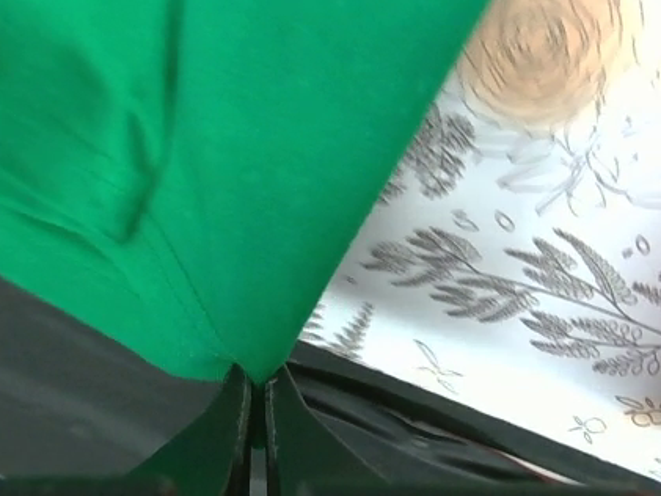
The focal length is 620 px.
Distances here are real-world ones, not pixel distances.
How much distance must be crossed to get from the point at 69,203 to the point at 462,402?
142 millimetres

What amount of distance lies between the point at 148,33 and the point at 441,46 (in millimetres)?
83

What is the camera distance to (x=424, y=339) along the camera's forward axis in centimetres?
19.6

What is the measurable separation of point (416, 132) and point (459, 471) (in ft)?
0.387

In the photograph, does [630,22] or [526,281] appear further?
[526,281]

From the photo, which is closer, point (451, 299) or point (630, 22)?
point (630, 22)

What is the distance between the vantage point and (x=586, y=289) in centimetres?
17.7

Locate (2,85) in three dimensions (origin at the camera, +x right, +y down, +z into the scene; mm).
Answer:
(-105, -53, 192)

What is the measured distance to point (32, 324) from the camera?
0.805ft

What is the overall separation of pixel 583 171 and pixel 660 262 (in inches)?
1.25

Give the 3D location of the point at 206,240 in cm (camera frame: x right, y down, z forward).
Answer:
(-3.7, -0.2, 18.3)

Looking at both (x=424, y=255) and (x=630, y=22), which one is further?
(x=424, y=255)

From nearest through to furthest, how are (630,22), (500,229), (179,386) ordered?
(630,22) < (500,229) < (179,386)

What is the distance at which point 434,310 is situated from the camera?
19.1 cm

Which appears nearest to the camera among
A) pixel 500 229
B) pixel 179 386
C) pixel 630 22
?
pixel 630 22

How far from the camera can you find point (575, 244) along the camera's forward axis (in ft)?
0.567

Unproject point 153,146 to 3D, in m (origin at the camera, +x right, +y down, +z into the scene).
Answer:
(-0.054, -0.031, 0.187)

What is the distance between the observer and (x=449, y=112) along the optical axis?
169mm

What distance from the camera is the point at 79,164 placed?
0.628 feet

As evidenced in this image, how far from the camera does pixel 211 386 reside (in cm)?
22.9

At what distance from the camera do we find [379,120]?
6.82 inches

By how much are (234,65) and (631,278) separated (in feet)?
0.401

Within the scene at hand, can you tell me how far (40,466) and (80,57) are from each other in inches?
7.85
